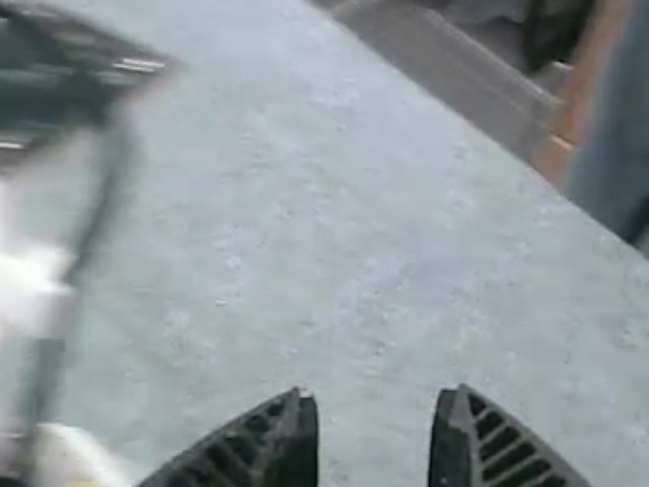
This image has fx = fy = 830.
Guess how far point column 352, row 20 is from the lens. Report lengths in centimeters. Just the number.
177.4
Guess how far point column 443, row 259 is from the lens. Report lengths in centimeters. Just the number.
51.1
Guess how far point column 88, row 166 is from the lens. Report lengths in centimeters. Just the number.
54.0
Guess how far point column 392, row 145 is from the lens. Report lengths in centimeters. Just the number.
57.2
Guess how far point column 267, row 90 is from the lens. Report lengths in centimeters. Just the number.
59.8
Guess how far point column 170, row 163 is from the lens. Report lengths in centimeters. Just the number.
54.8
